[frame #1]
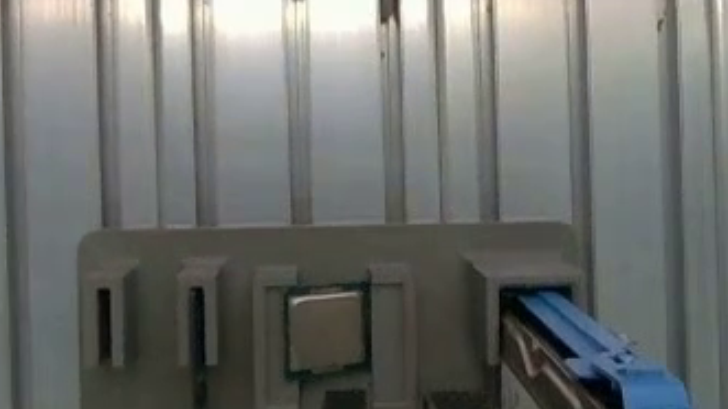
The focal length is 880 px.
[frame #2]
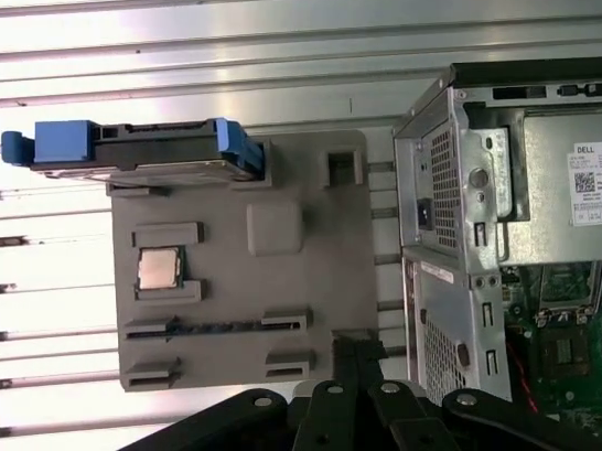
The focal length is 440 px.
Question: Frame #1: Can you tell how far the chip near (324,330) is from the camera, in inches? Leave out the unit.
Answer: 13.9

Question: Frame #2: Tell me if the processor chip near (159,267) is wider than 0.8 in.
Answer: Yes.

